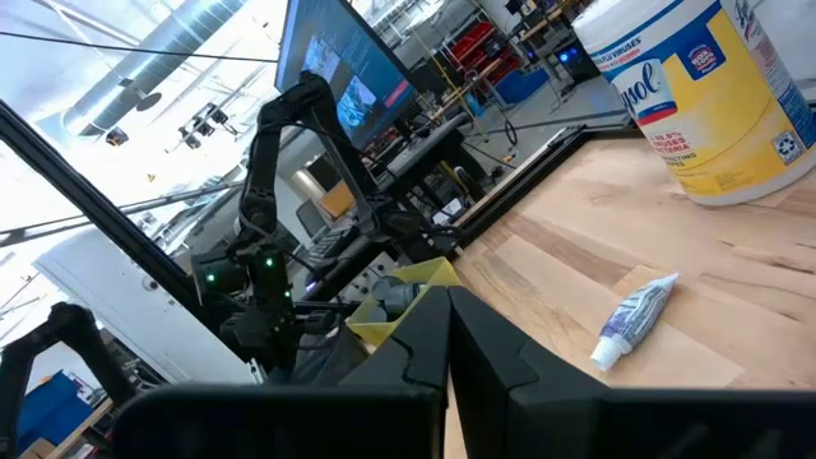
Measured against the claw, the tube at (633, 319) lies right.
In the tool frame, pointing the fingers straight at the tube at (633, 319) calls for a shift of 0.166 m to the right and 0.122 m down.
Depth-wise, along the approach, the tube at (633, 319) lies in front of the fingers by 0.183 m.
